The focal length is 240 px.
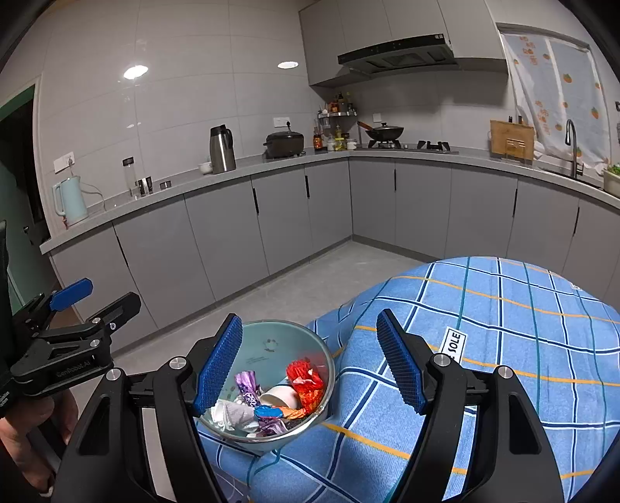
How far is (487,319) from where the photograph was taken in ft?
0.981

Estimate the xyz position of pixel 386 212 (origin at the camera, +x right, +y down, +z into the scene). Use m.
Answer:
(0.588, -0.304, 1.674)

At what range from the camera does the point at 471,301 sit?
33.9cm

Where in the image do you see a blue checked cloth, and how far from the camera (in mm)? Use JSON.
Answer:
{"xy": [504, 329], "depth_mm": 269}

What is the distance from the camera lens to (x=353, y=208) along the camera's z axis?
1.899m

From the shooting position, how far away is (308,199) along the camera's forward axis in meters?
1.586

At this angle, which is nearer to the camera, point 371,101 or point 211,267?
point 211,267

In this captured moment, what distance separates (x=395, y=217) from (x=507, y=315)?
142.0 centimetres

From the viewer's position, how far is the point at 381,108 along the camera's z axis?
1.851 meters

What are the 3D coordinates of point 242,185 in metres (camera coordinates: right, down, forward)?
(-0.350, -0.377, 1.242)

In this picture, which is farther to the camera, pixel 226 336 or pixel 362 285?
pixel 362 285

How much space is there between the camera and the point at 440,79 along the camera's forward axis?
1.320 meters

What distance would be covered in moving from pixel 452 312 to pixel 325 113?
2.199 meters

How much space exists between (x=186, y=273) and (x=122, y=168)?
90.3cm

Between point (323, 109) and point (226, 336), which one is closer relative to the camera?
point (226, 336)

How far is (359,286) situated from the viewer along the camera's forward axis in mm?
1480

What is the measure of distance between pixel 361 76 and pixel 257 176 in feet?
4.722

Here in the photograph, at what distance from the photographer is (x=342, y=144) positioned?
1.840 meters
